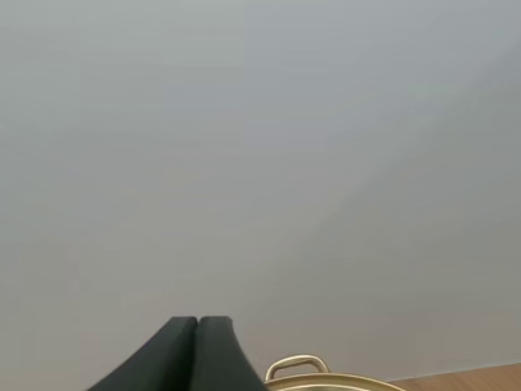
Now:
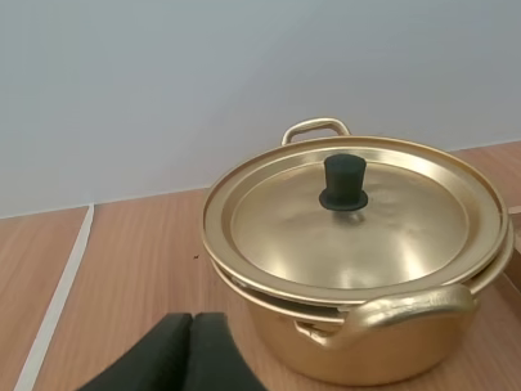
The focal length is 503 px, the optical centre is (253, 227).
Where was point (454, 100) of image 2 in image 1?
[426, 330]
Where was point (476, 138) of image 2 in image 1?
[450, 364]
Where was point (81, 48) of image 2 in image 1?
[89, 277]
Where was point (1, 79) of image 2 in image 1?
[12, 301]
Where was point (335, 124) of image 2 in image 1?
[314, 360]
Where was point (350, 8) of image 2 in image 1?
[327, 251]
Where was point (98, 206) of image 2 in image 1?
out of view
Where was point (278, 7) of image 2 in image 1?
[265, 249]
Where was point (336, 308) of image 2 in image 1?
out of view
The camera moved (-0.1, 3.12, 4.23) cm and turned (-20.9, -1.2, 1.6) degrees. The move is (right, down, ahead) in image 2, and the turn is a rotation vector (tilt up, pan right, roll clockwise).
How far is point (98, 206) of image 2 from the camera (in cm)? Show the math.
Match in image 1: out of view, so can't triangulate
Estimated depth ≈ 49.8 cm
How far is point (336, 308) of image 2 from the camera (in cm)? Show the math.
Match in image 1: out of view, so can't triangulate
Estimated depth ≈ 22.8 cm
